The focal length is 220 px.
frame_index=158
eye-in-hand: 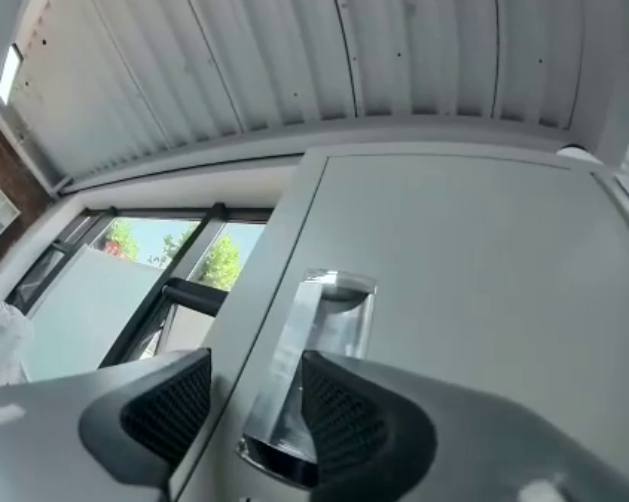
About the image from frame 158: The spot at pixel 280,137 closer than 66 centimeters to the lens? No.
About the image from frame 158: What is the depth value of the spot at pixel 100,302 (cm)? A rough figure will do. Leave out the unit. 111
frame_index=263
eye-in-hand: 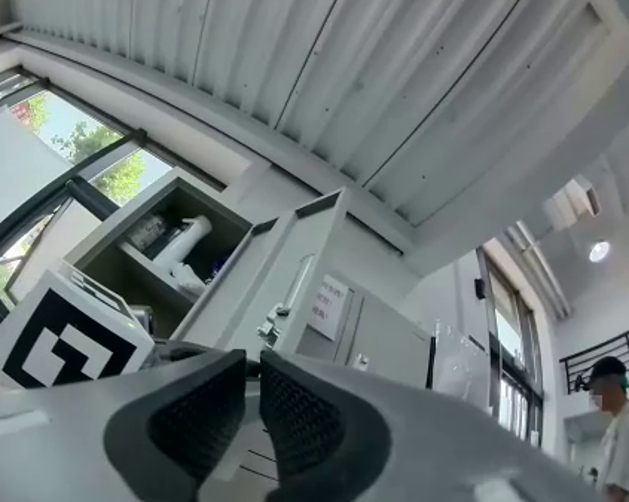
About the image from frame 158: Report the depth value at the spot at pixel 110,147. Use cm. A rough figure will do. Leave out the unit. 157
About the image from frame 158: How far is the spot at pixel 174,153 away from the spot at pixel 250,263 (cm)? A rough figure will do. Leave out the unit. 176
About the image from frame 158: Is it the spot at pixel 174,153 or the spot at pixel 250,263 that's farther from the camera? spot at pixel 174,153
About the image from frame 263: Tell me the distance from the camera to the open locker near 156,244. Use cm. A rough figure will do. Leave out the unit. 47
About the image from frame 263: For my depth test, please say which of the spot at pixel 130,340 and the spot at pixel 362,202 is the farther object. spot at pixel 362,202
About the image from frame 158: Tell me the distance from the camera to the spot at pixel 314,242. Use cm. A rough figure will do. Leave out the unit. 15
